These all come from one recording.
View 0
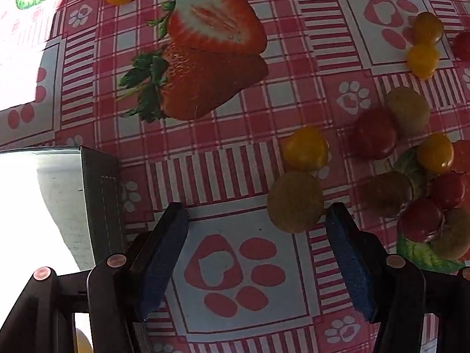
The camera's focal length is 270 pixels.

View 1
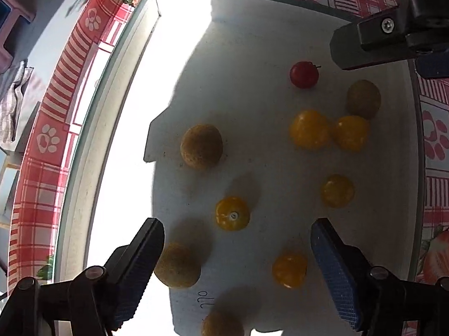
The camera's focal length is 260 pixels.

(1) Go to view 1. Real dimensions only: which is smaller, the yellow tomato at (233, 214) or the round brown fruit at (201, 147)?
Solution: The yellow tomato.
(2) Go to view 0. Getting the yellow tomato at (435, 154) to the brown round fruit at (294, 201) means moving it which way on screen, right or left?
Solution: Left.
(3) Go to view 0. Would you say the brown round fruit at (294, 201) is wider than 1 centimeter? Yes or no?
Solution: Yes.
